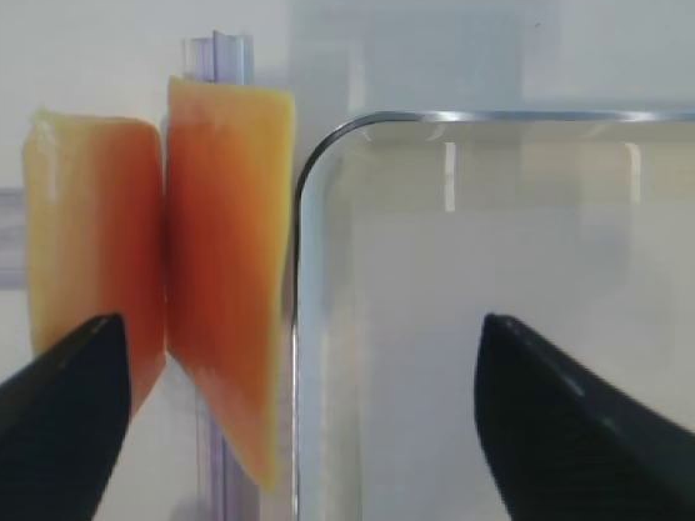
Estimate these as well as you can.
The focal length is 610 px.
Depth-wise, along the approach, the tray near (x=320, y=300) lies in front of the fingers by 85 mm.
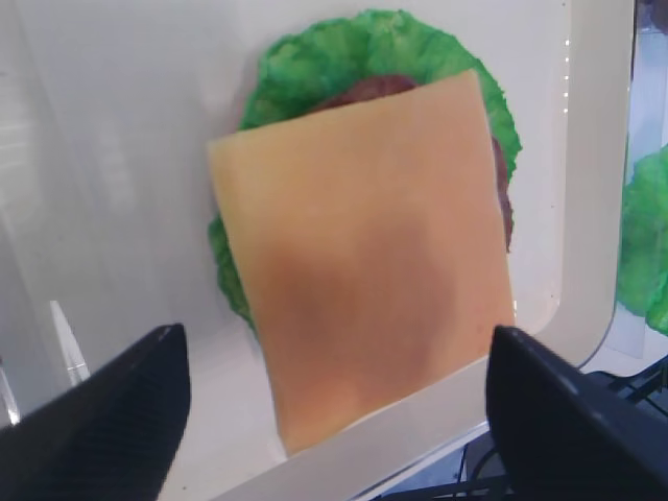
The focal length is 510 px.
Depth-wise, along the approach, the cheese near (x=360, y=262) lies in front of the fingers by 22 mm.
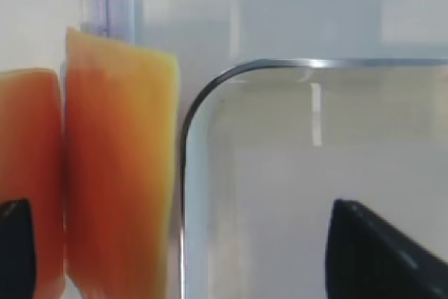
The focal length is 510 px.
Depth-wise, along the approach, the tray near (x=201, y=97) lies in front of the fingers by 76 mm.
